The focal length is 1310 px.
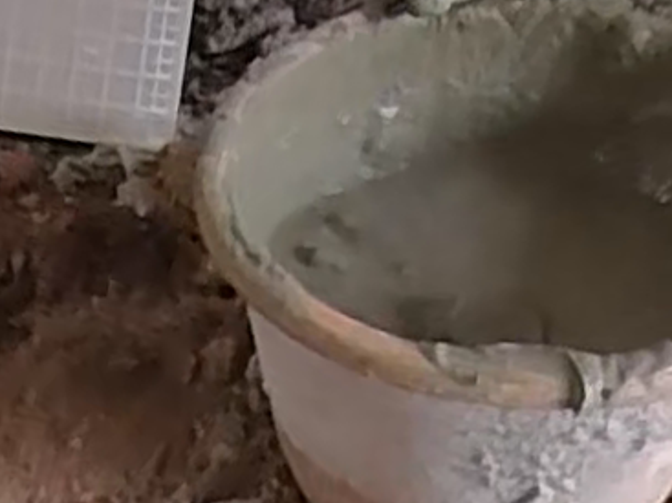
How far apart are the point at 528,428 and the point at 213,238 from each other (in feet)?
0.472

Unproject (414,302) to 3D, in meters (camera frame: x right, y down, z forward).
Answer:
(0.035, 0.023, 0.615)

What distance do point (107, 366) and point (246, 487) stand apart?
0.334ft

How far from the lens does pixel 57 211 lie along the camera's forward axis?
0.850m

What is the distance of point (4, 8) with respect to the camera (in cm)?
94.4

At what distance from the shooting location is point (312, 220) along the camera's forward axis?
2.159 ft

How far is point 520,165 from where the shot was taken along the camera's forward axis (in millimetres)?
694

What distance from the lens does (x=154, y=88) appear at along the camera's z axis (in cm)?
94.9

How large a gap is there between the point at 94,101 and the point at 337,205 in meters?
0.354

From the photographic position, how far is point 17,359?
2.280ft

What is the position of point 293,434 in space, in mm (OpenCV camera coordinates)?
(-20, 83, 600)

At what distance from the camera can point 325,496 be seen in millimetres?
621

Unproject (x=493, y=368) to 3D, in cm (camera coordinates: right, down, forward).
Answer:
(5.5, 4.1, 48.0)

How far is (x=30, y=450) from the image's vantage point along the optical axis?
65.9cm

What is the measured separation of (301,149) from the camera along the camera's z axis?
647 millimetres
